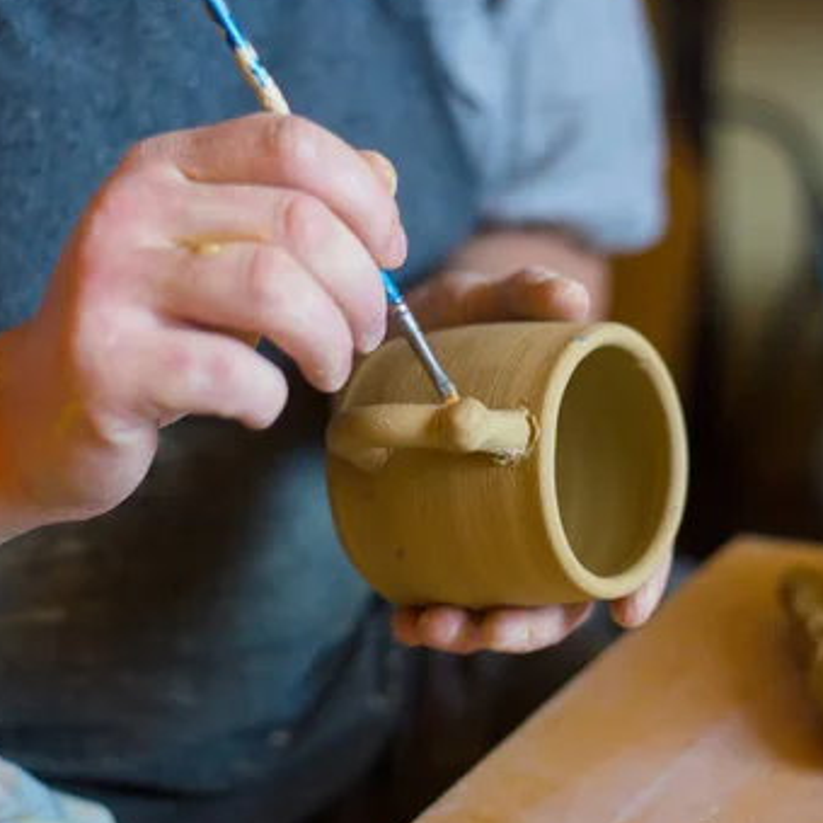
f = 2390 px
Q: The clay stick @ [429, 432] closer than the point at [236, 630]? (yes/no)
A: yes
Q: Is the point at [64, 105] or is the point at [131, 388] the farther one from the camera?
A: the point at [64, 105]
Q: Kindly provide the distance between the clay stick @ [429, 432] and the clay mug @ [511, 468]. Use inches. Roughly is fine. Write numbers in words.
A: one inch
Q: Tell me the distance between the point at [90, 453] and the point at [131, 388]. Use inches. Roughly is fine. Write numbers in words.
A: one inch
